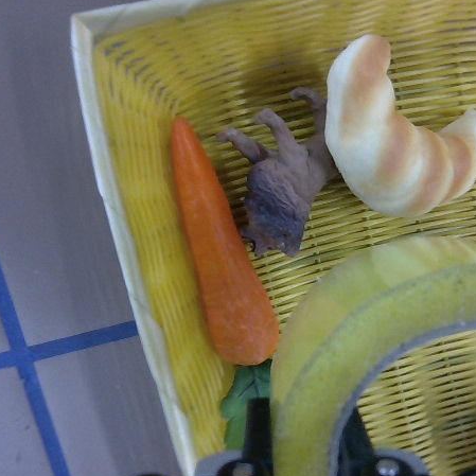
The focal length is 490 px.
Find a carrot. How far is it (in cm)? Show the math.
Pixel: (242, 320)
Edge pixels: (170, 140), (256, 362)
Span in the image = √((256 - 170)² + (362 - 140)²) = 238 px
Physical span ≈ 12.9 cm
Distance from the camera = focal length × physical span / span in the image = 490 × 12.9 / 238 = 26.6 cm
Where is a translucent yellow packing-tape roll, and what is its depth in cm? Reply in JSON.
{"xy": [402, 294], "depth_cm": 12.5}
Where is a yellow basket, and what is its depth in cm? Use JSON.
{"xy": [211, 60], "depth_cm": 26.5}
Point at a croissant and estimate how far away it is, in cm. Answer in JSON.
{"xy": [402, 166], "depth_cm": 24.7}
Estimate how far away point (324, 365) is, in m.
0.127
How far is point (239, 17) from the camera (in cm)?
23.8
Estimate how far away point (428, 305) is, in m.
0.124
